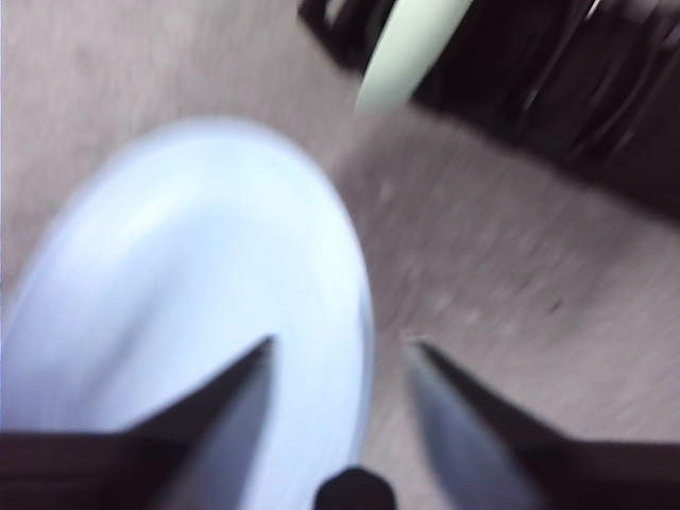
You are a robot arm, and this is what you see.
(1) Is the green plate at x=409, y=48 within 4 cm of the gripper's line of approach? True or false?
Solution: false
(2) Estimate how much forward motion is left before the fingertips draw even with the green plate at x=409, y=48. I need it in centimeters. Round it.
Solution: About 13 cm along the axis.
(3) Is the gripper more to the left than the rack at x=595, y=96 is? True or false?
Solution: true
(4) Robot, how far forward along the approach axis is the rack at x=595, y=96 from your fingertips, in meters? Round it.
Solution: About 0.22 m, forward only.
